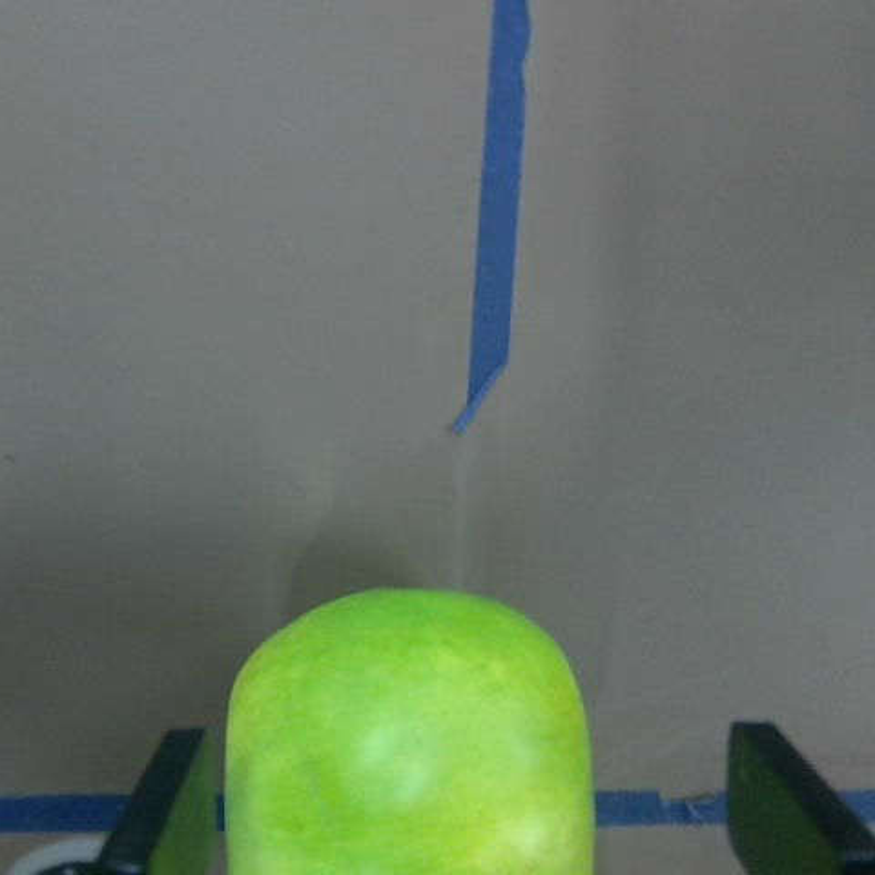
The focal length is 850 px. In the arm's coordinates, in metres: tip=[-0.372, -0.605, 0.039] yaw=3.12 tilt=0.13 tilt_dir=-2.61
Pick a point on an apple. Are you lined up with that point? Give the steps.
Apple: pixel (412, 730)
Going straight down, the gripper lands at: (464, 744)
Offset right in the image ~ -0.011 m
Offset up in the image ~ 0.006 m
Image right, in the arm's axes = (cos(yaw), sin(yaw)) = (cos(3.12), sin(3.12)) = (-1.000, 0.022)
Image up, in the arm's axes = (-sin(yaw), cos(yaw)) = (-0.022, -1.000)
Move = offset right * image right + offset up * image up = -0.011 * (-1.000, 0.022) + 0.006 * (-0.022, -1.000) = (0.011, -0.006) m
Target = tip + move = (-0.372, -0.605) + (0.011, -0.006) = (-0.361, -0.611) m
Distance to move = sqrt(0.011**2 + (-0.006)**2) = 0.013 m
Lined up (within 0.02 m)? 0.013 < 0.02, so yes
